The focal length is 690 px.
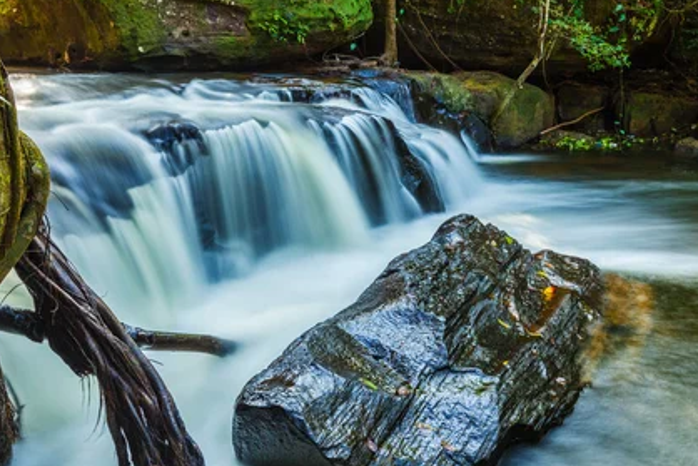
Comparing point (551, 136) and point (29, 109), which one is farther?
point (551, 136)

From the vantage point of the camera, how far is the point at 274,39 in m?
9.04

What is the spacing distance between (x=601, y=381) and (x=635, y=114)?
28.3ft

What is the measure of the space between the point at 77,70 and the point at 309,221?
4.67 meters

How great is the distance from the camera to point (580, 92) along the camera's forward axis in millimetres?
11517

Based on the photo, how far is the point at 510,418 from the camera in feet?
10.4

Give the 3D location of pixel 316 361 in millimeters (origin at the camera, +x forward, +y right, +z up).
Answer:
(3136, -148, -581)

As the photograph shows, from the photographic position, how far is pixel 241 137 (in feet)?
20.0

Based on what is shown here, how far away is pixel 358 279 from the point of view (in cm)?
531

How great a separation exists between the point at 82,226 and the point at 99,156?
2.58 feet

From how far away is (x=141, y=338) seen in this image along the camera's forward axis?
112 inches

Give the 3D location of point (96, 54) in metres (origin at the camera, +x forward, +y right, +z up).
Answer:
(8.63, -3.21, 2.27)

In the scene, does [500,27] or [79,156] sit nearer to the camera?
[79,156]

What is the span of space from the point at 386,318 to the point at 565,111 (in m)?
9.10

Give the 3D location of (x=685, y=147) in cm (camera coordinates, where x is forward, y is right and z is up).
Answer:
(1024, 494, 125)

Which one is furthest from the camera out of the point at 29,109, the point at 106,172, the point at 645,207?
the point at 645,207

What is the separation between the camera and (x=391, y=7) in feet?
32.3

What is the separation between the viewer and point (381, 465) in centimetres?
284

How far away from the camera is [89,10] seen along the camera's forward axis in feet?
27.7

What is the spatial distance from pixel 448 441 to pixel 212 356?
5.10 ft

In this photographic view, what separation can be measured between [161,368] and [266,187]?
2.48 metres

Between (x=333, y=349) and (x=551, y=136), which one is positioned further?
(x=551, y=136)

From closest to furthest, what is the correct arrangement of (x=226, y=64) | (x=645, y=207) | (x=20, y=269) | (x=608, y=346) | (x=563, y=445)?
(x=20, y=269), (x=563, y=445), (x=608, y=346), (x=645, y=207), (x=226, y=64)
